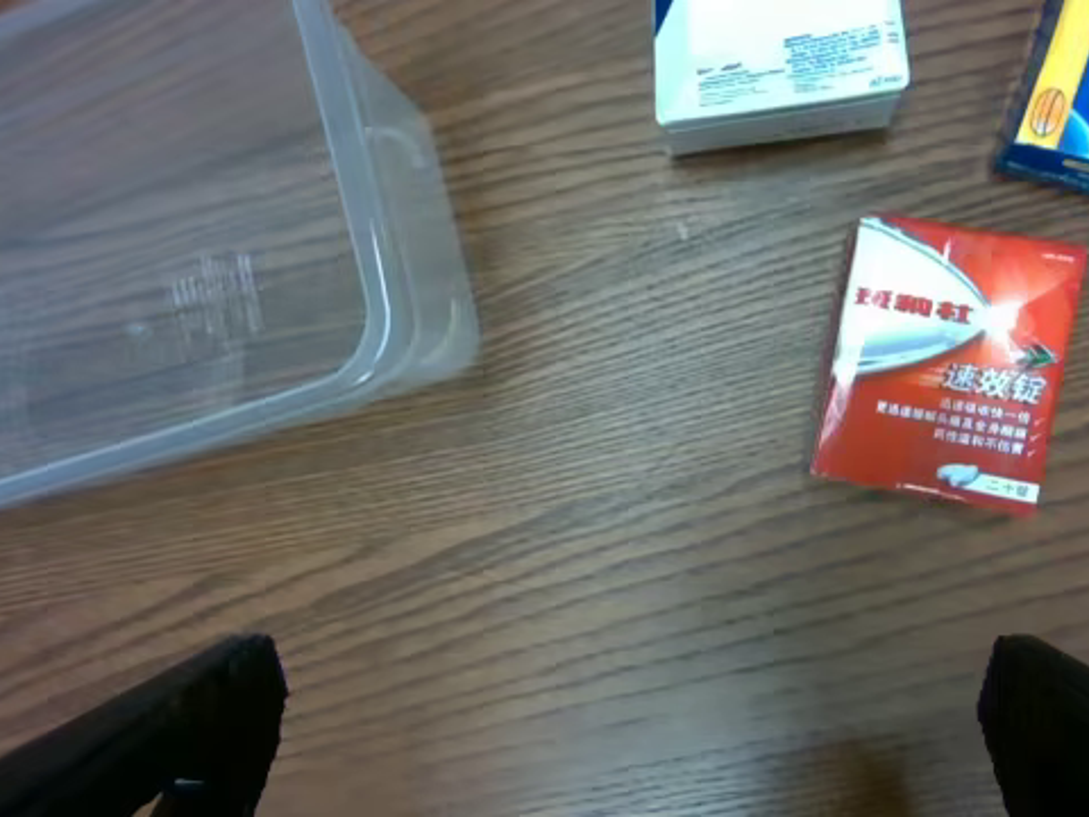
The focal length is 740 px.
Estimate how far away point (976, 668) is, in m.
0.262
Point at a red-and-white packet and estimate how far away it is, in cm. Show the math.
Position in the image: (954, 330)
Endpoints: (924, 493), (973, 230)
Apparent size = sqrt((973 - 924)^2 + (493 - 230)^2) = 268 px
Actual size: about 8.6 cm
Distance = focal length * actual size / apparent size = 740 * 8.6 / 268 = 23.7 cm
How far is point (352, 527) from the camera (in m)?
0.301
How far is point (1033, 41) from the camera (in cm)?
25.6
